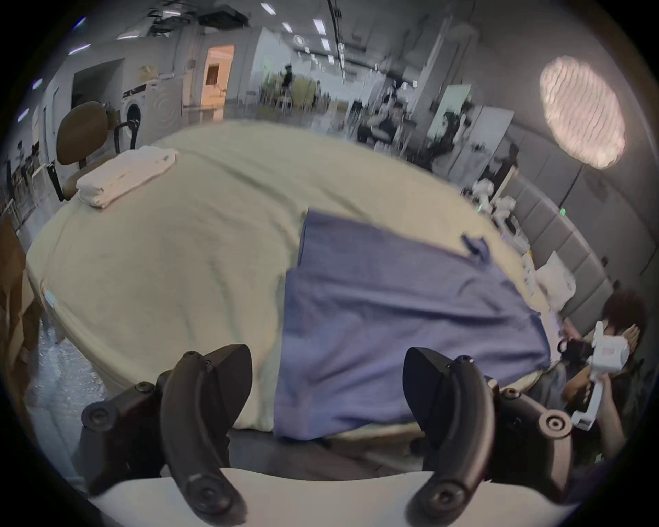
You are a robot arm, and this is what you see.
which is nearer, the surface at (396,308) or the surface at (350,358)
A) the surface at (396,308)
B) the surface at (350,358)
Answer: B) the surface at (350,358)
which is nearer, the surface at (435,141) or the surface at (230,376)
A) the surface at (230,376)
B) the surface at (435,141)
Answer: A) the surface at (230,376)
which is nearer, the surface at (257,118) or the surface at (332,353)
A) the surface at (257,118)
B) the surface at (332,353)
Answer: B) the surface at (332,353)
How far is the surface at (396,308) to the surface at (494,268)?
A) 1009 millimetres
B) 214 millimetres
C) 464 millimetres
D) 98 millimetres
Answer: C) 464 millimetres
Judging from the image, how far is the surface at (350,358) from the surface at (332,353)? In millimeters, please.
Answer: 19 millimetres
